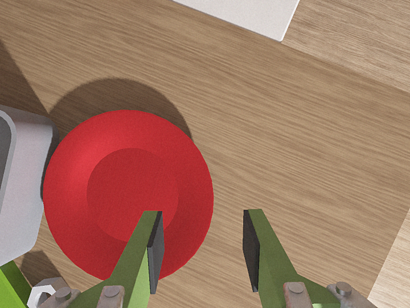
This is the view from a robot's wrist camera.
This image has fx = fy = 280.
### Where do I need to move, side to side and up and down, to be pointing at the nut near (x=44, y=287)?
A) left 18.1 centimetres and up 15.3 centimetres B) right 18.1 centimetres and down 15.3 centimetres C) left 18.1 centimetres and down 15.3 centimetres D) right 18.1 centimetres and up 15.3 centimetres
C)

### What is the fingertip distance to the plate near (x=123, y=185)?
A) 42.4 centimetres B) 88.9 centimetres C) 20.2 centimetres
C)

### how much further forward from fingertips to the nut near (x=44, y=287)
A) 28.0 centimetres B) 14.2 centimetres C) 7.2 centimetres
B)

